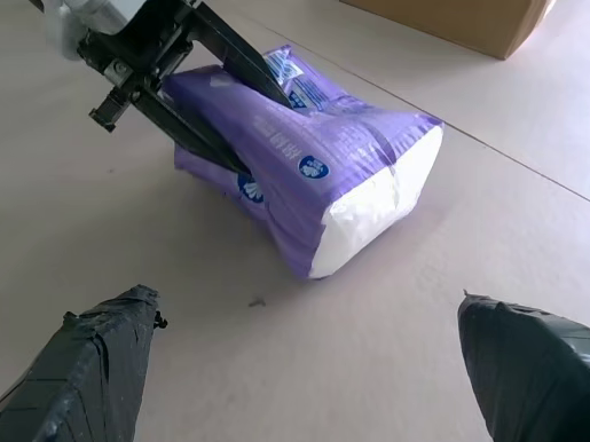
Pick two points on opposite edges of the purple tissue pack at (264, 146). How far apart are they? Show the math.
True span ≈ 12.2 cm
Edges: (175, 103), (404, 215)
Span in pixels = √((404 − 175)² + (215 − 103)²) = 255 px
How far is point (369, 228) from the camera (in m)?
0.205
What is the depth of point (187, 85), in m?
0.216
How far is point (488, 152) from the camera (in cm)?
28.3
